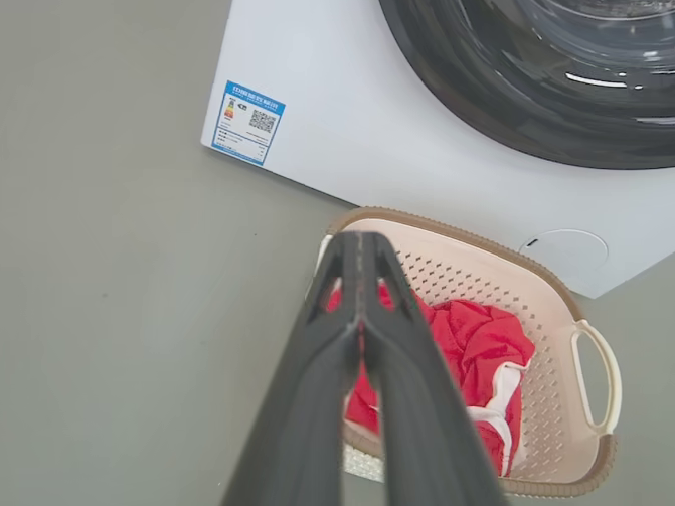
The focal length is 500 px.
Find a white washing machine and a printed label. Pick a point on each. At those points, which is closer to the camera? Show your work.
White washing machine: at (576, 20), depth ≈ 46.8 cm
Printed label: at (250, 114), depth ≈ 59.9 cm
Comparison: 46.8 < 59.9
Closer to the camera: white washing machine
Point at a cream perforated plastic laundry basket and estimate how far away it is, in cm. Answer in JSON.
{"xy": [461, 267], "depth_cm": 59.1}
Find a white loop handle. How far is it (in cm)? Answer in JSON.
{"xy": [608, 423], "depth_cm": 45.9}
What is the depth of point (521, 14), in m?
0.46
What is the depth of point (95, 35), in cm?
71.3
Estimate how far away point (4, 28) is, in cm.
65.7
